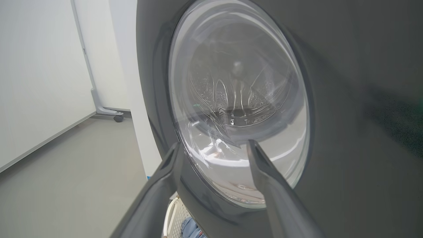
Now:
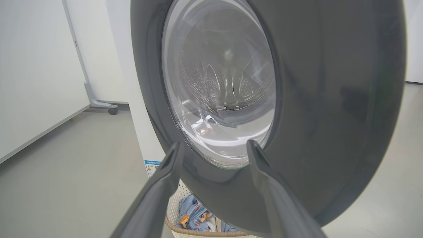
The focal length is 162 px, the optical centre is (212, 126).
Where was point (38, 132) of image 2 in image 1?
[42, 139]
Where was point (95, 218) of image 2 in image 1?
[93, 237]
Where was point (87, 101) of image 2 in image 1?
[93, 107]
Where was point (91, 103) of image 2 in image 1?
[97, 110]
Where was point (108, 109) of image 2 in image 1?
[114, 117]
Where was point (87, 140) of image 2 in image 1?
[91, 149]
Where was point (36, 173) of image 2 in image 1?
[37, 182]
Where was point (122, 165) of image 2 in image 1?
[124, 178]
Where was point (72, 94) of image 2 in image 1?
[78, 101]
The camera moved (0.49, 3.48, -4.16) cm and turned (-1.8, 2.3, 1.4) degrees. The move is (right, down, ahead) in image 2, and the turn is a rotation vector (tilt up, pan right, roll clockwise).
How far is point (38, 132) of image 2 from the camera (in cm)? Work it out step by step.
Same point in image 1: (42, 139)
Lens distortion: too large to triangulate
Depth ≈ 77.9 cm
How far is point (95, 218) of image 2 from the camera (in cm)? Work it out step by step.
Same point in image 1: (93, 237)
Lens distortion: too large to triangulate
Depth ≈ 52.1 cm
